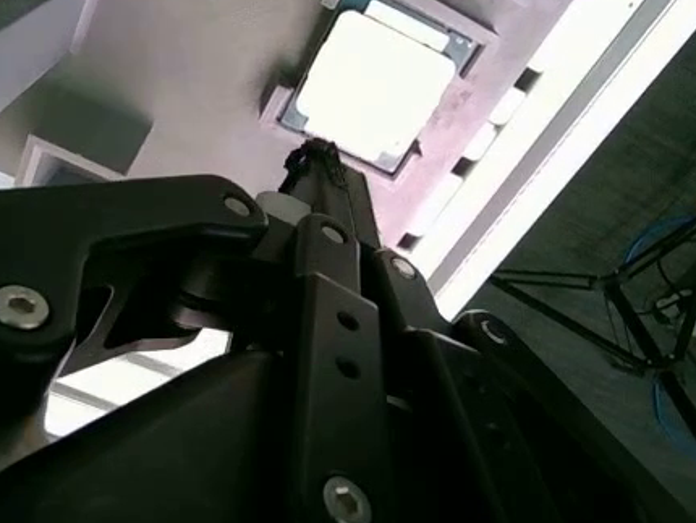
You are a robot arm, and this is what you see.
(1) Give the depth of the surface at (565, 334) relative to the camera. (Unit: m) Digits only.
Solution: 1.430
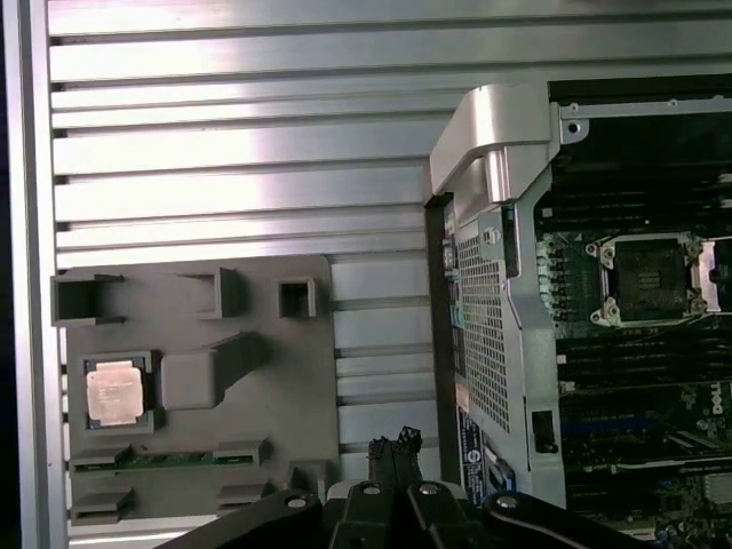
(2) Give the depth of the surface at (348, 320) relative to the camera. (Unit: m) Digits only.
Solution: 0.382
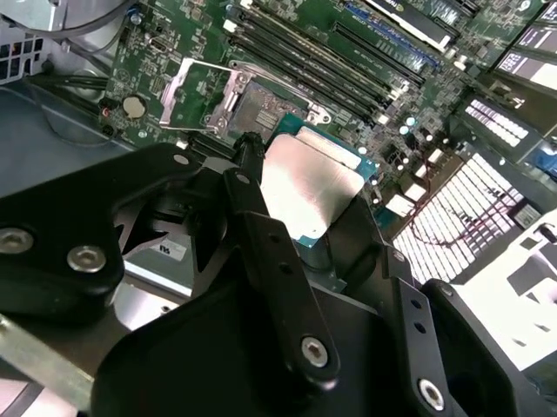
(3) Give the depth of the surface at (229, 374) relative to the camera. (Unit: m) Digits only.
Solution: 0.061
